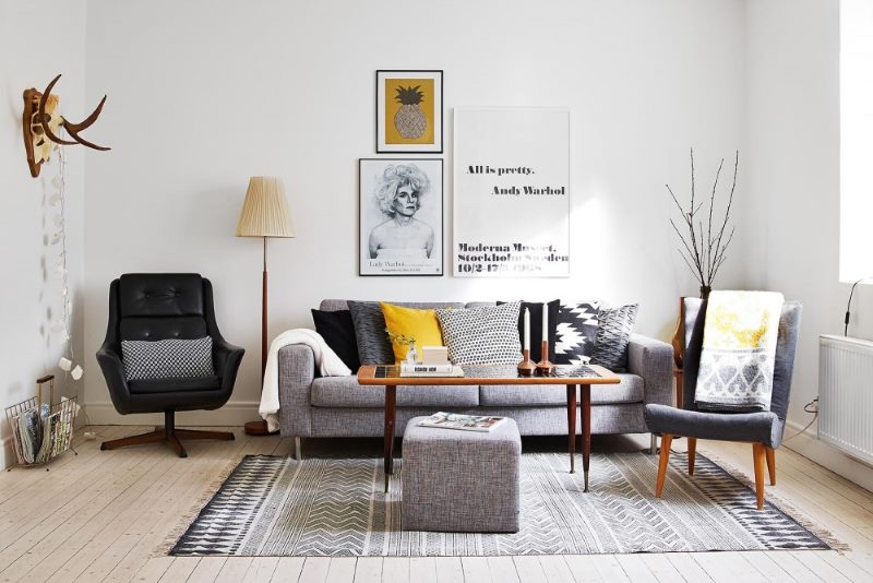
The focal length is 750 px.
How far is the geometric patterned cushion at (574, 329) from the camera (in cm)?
427.3
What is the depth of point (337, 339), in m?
4.27
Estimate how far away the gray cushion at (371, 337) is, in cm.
422.7
